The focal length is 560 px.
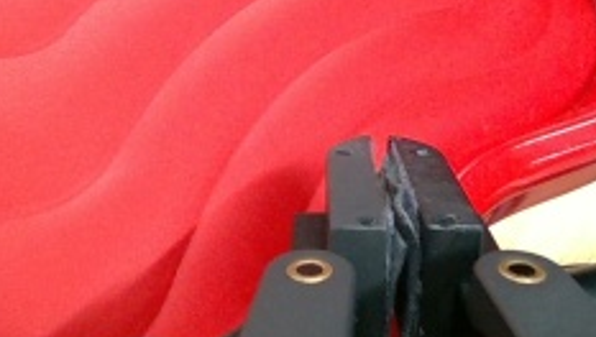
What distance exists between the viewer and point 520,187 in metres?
0.126

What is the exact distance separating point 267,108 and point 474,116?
0.057m

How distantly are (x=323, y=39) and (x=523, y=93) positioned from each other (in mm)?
61

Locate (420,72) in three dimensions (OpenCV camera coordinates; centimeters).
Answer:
(3.0, -2.3, 13.5)

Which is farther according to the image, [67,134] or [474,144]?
[474,144]

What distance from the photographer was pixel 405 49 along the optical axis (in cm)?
13.4

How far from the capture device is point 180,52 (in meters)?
0.106

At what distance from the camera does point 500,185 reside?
122 millimetres

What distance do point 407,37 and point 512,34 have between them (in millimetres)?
37

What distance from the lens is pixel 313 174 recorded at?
11.4cm

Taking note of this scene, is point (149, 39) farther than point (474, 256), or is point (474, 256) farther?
point (149, 39)

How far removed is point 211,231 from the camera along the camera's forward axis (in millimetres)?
102

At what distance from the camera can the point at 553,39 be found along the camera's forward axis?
0.521 feet

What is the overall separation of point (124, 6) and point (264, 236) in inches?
1.93

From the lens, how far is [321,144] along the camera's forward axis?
4.61 inches

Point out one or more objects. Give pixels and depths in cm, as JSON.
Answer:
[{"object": "red shelf", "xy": [101, 100], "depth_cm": 9.8}]

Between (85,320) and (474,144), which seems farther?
(474,144)

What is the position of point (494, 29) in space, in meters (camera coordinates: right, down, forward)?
(0.054, -0.038, 0.149)
